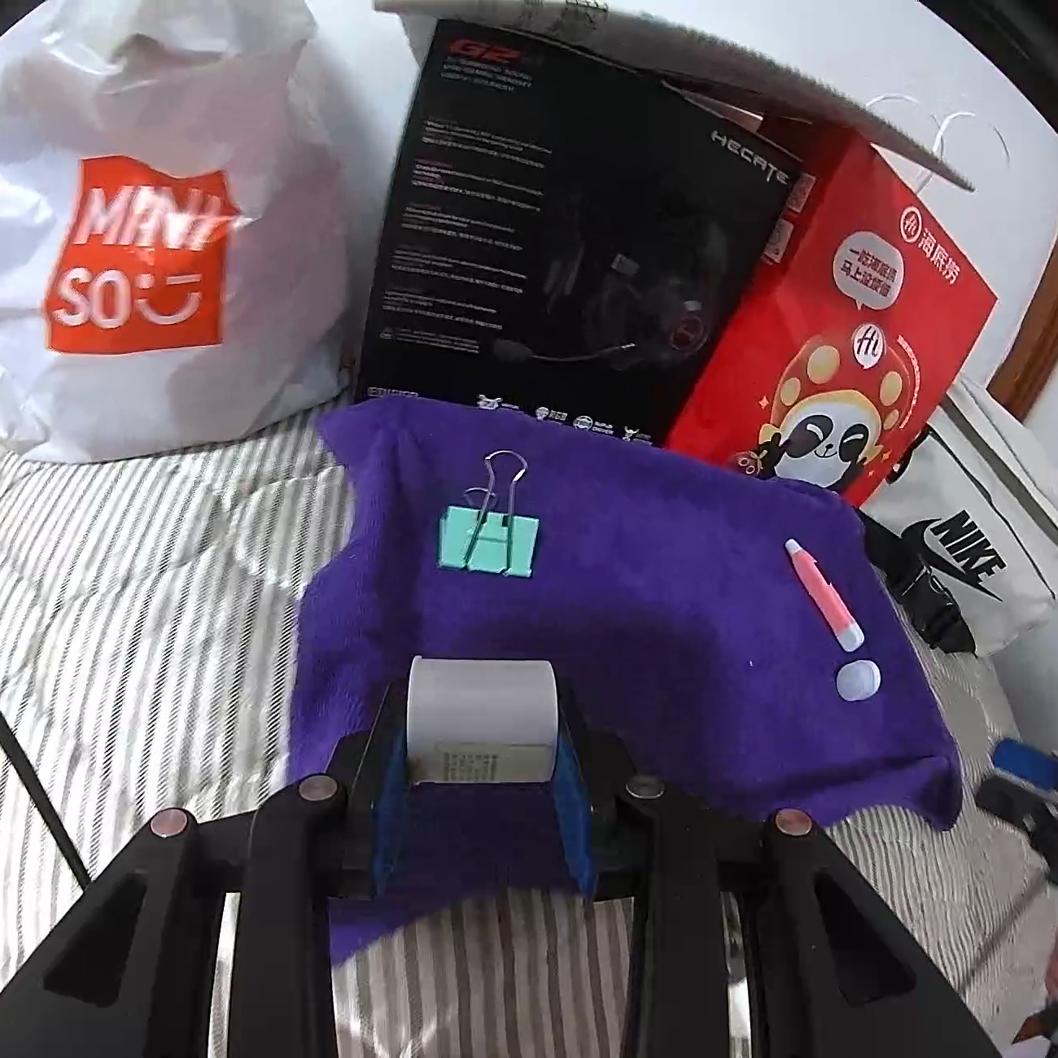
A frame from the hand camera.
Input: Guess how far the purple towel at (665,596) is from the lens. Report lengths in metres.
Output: About 0.243 metres from the camera.
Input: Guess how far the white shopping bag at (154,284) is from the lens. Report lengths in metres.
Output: About 0.134 metres from the camera.
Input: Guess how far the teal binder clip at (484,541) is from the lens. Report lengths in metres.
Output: About 0.217 metres from the camera.
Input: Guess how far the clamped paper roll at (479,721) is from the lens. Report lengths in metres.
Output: About 0.099 metres from the camera.
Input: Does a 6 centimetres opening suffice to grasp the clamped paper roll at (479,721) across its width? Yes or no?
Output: Yes
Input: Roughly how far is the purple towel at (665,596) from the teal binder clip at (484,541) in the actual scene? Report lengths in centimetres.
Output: Around 10.0 centimetres.
